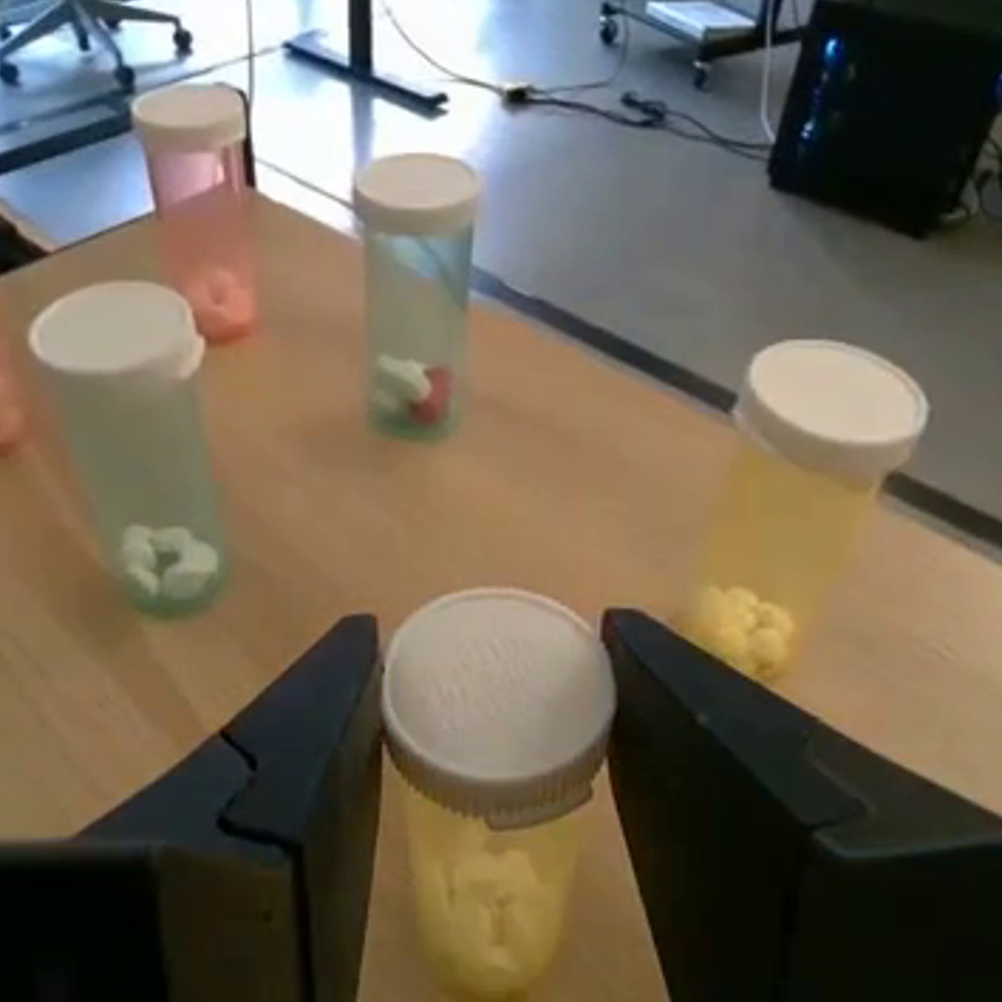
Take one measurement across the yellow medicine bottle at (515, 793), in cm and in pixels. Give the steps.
Real span ≈ 2.0 cm
Edge pixels: (400, 793), (590, 793)
Span in pixels = 590 − 400 = 190 px
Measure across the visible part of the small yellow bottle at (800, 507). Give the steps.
Real span ≈ 2.5 cm
Edge pixels: (728, 467), (856, 539)
Span in pixels = √((856 − 728)² + (539 − 467)²) = 147 px
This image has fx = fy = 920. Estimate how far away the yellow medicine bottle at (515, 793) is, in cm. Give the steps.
Distance = focal length × real span ÷ span in pixels = 920 × 2.0 ÷ 190 = 9.7 cm
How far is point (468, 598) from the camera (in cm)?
10.5
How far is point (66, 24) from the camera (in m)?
3.228
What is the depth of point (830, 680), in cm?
17.9
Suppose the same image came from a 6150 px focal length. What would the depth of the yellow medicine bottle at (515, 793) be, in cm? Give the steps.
Distance = focal length × real span ÷ span in pixels = 6150 × 2.0 ÷ 190 = 64.7 cm
